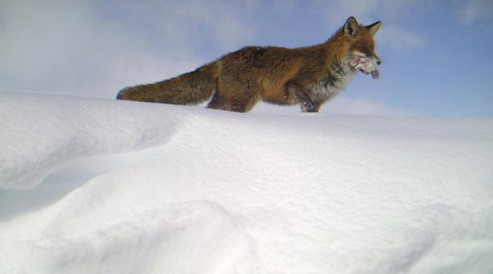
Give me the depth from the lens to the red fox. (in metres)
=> 1.62
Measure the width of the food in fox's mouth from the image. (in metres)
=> 0.06
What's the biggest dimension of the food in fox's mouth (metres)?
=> 0.12
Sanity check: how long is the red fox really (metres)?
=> 0.97
